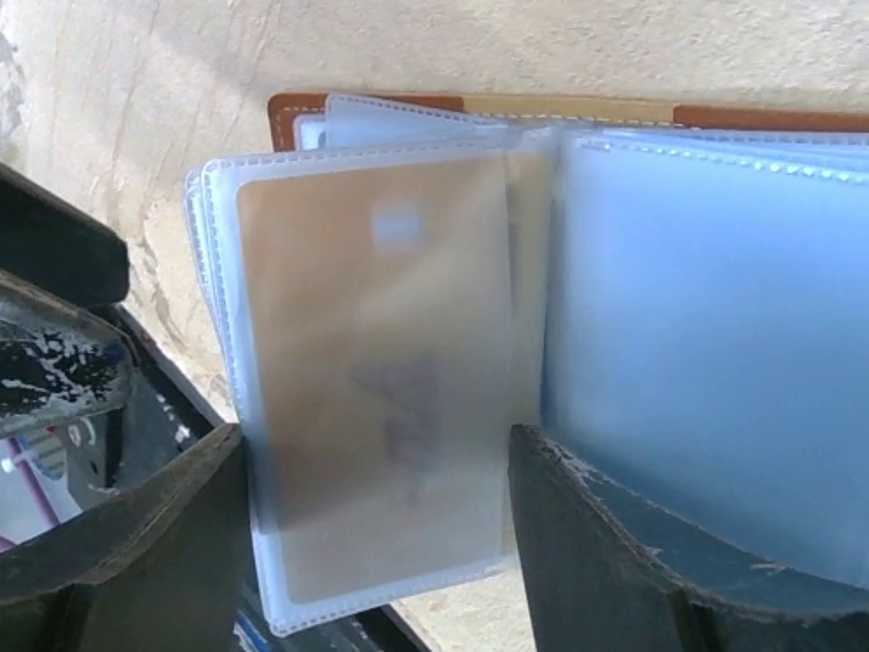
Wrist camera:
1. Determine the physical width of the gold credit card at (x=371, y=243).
4.7 centimeters
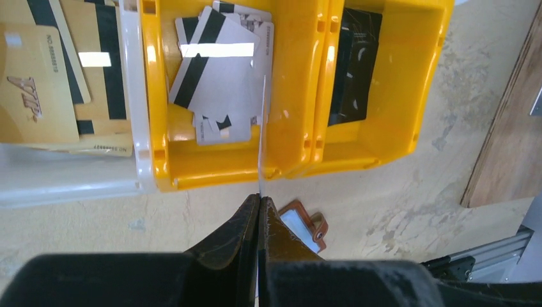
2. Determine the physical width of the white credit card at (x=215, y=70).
6.5 centimeters
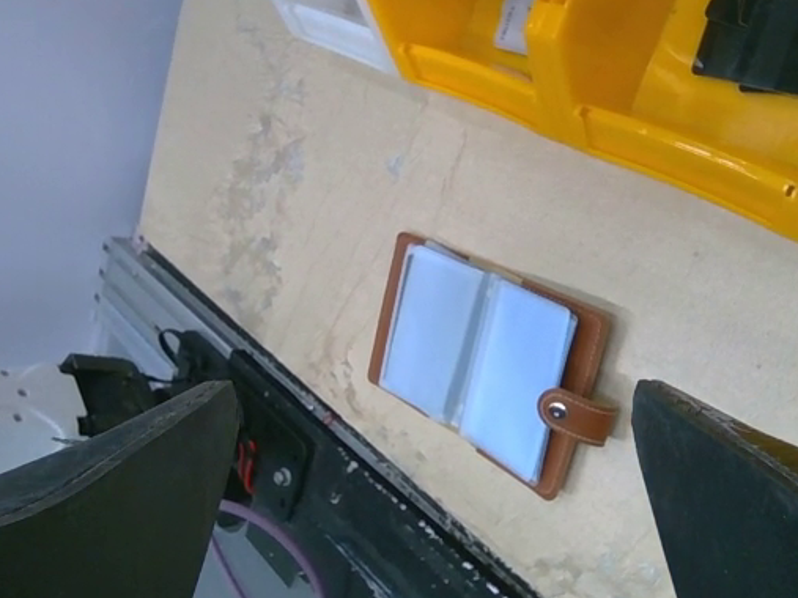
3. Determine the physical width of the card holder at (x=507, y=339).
9.9 centimeters
